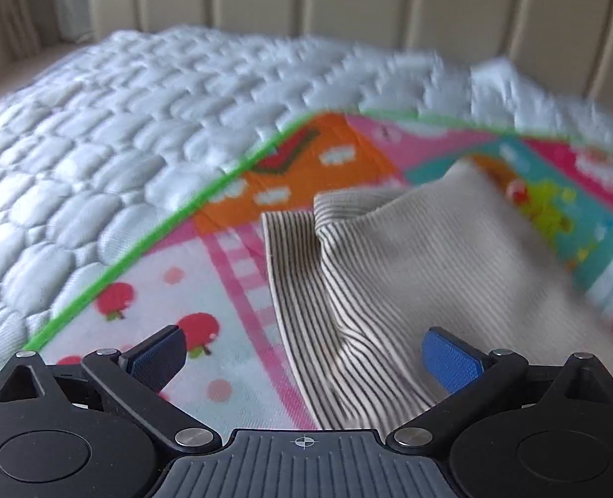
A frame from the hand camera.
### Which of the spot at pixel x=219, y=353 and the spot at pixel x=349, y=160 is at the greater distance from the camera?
the spot at pixel x=349, y=160

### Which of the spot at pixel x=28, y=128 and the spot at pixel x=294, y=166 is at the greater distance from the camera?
the spot at pixel x=28, y=128

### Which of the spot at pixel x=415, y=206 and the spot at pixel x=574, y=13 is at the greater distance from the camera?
the spot at pixel x=574, y=13

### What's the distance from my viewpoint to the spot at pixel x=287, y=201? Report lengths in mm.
303 mm

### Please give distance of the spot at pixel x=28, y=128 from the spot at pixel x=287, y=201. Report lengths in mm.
408 mm

